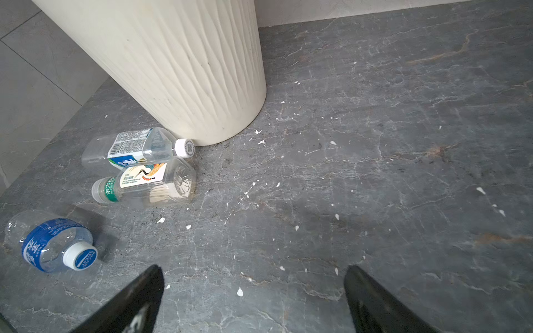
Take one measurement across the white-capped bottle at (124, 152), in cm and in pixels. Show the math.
Actual size ≈ 19.9 cm
Opposite edges: (81, 160), (191, 140)
Apparent size = sqrt((191 - 81)^2 + (160 - 140)^2) = 112 px
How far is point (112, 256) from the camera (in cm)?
28.4
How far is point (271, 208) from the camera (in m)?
0.255
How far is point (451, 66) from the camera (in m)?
0.290
